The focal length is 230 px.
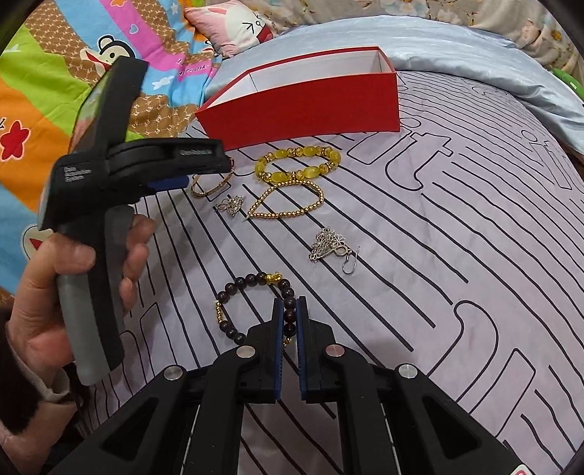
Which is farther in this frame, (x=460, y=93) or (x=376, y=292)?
(x=460, y=93)

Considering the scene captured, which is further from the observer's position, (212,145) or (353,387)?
(212,145)

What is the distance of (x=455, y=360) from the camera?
0.091 meters

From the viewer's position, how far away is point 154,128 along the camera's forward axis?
43.5 centimetres

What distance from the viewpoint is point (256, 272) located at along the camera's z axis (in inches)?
6.47

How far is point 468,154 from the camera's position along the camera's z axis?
0.544ft

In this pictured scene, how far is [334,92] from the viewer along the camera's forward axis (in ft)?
0.622

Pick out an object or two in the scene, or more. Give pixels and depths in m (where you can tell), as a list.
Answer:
- small silver charm (232, 206): 0.212 m
- thin gold bead bracelet (289, 204)
- silver flower earring (330, 245): 0.159 m
- dark bead bracelet (247, 292)

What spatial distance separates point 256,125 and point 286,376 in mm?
243

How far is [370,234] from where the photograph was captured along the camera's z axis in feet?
0.508

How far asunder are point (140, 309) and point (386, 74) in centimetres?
30.9

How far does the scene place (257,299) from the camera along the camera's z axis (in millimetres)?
152

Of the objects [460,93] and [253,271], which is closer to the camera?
[253,271]

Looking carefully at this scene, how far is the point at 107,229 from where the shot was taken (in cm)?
11.3

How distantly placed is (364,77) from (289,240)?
162mm

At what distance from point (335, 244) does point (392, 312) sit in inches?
2.37

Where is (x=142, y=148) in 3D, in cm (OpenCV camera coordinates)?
(-8.1, -5.0, 10.3)

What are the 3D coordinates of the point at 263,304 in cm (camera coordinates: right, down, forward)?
(-1.9, 4.4, 14.8)
